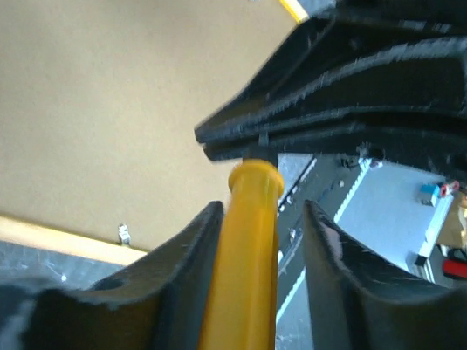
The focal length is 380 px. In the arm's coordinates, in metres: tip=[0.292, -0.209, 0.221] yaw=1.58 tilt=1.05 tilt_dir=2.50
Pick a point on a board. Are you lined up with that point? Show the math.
Board: at (72, 52)
Where the gripper would land, going straight down: (72, 162)
Offset right in the image ≈ 0.004 m
Offset up in the image ≈ 0.083 m
Image right, in the arm's axes = (cos(yaw), sin(yaw)) = (cos(1.58), sin(1.58)) = (-0.009, 1.000)
Image up, in the arm's axes = (-sin(yaw), cos(yaw)) = (-1.000, -0.009)
Move = offset right · image right + offset up · image up = 0.004 · (-0.009, 1.000) + 0.083 · (-1.000, -0.009) = (-0.083, 0.003) m
New position = tip + move = (0.292, -0.209) + (-0.083, 0.003) = (0.209, -0.206) m
Length of the move = √((-0.083)² + 0.003²) = 0.083 m
Lined up (within 0.02 m)? 0.083 ≥ 0.02, so no
